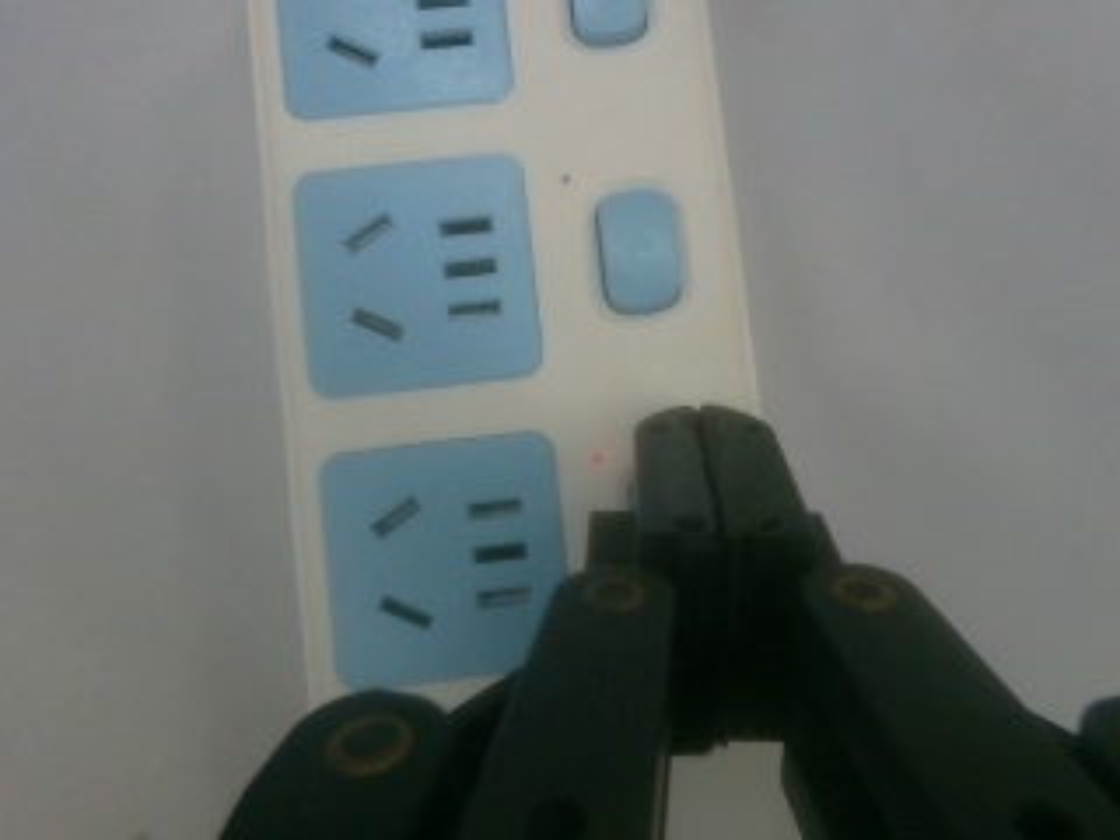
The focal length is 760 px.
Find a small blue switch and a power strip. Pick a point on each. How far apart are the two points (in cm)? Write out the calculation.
Small blue switch: at (638, 222), depth ≈ 11.4 cm
Power strip: at (509, 274), depth ≈ 11.3 cm
Gap in the image plane ≈ 2.1 cm
Depth gap = 11.4 - 11.3 = 0.1 cm
Straight-line distance = sqrt(gap in the image plane^2 + depth gap^2) = sqrt(2.1^2 + 0.1^2) = 2.1 cm
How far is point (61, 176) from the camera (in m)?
0.141
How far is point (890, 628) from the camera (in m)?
0.066
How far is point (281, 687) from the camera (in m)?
0.137
